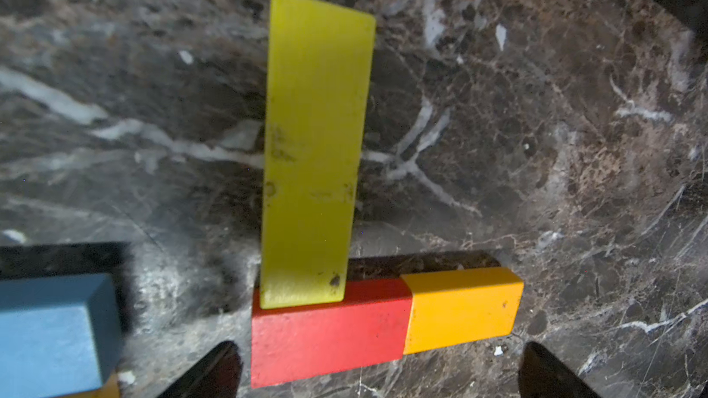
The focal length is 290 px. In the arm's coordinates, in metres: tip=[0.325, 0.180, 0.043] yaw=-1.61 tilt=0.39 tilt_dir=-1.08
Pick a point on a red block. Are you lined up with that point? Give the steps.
Red block: at (325, 335)
Where the gripper would land: (361, 312)
Offset right in the image ≈ -0.014 m
Offset up in the image ≈ -0.006 m
Image right, in the arm's axes = (cos(yaw), sin(yaw)) = (cos(-1.61), sin(-1.61)) = (-0.039, -0.999)
Image up, in the arm's axes = (-sin(yaw), cos(yaw)) = (0.999, -0.039)
Move = offset right × image right + offset up × image up = -0.014 × (-0.039, -0.999) + (-0.006) × (0.999, -0.039) = (-0.005, 0.014) m
Goal = tip + move = (0.325, 0.180) + (-0.005, 0.014) = (0.320, 0.194) m
Distance to move = √((-0.005)² + 0.014²) = 0.015 m
Lined up (within 0.02 m)? 0.015 < 0.02, so yes
